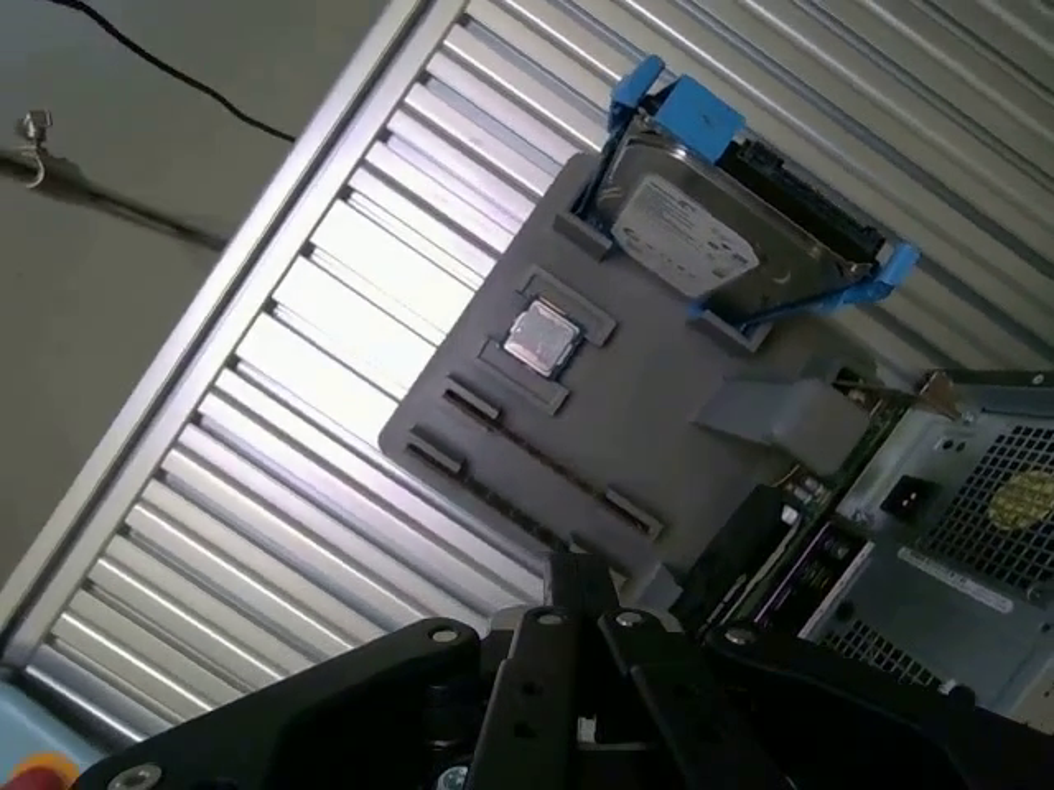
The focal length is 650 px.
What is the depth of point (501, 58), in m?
0.368
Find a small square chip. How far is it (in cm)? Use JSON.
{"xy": [544, 336], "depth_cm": 35.7}
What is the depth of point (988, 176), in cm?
37.4
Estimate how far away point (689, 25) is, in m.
0.368
